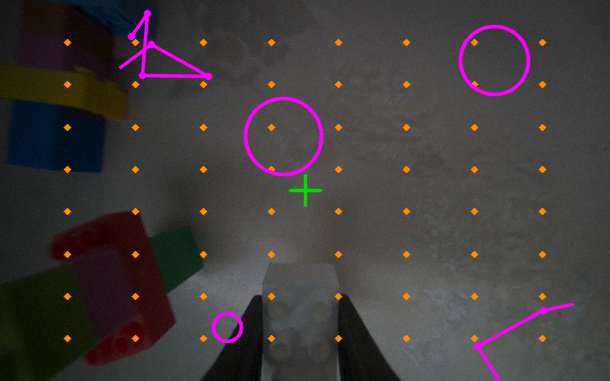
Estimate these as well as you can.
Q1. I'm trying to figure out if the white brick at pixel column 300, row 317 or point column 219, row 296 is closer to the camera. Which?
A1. the white brick at pixel column 300, row 317

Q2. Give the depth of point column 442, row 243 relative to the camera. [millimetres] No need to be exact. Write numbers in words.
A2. one hundred forty-six millimetres

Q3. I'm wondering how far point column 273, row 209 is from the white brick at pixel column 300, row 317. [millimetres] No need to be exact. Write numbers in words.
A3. seventy-nine millimetres

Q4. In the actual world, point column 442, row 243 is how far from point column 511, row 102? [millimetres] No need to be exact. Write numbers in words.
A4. ninety-eight millimetres

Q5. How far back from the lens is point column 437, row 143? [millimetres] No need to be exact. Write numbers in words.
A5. one hundred forty-five millimetres

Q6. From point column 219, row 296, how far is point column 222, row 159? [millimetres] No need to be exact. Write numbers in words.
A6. ninety-four millimetres

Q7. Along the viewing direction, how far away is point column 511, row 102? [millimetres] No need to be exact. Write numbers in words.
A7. one hundred forty-two millimetres

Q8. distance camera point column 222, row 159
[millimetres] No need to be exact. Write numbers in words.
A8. one hundred fifty-six millimetres

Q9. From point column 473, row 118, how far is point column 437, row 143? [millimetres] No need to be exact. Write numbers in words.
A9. twenty-eight millimetres

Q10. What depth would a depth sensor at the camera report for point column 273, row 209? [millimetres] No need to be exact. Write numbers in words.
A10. one hundred fifty-four millimetres

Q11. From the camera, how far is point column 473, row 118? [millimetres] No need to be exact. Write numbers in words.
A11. one hundred forty-three millimetres

